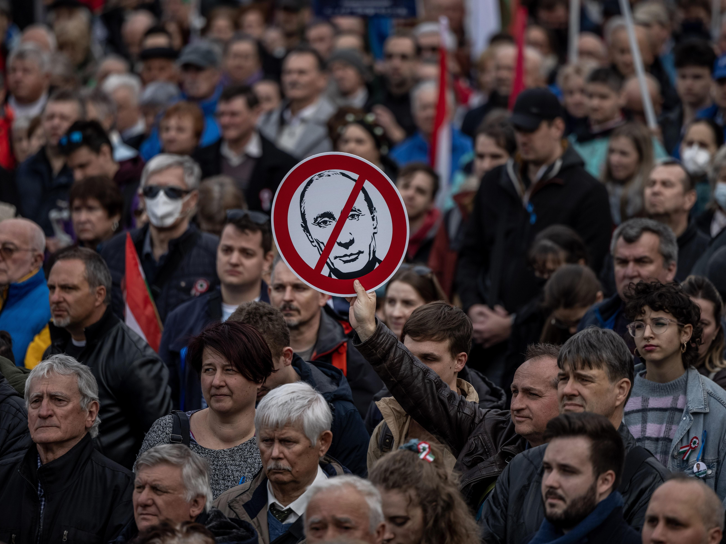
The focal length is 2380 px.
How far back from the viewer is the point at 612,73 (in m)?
21.8

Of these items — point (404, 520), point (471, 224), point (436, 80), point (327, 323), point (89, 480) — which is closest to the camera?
point (404, 520)

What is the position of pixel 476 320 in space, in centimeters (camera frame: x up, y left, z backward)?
(-35, -82, -1722)

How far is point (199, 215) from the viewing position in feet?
61.8

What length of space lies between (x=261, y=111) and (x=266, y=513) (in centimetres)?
1294

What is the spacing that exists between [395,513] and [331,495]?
377 millimetres

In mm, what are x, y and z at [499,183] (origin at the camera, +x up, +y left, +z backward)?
(684, -1056, -18459)

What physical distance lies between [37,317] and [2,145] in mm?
8635

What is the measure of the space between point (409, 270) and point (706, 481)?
164 inches

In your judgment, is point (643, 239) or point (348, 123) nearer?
point (643, 239)

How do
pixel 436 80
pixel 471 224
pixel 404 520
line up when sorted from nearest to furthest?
pixel 404 520 → pixel 471 224 → pixel 436 80

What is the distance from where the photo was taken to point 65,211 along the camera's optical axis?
66.7 feet

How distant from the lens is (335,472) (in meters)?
11.1

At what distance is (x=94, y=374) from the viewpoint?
537 inches

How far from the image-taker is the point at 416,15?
27.7 meters

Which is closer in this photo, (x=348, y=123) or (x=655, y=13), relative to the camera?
(x=348, y=123)

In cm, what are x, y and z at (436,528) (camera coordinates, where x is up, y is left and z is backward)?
(-105, -30, -974)

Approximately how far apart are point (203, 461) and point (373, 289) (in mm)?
1386

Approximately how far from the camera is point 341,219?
1166 cm

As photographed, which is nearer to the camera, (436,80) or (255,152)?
(255,152)

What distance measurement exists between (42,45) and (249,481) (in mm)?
17346

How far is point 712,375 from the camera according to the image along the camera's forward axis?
13.5 meters

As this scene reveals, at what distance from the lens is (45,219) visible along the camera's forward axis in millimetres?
20502
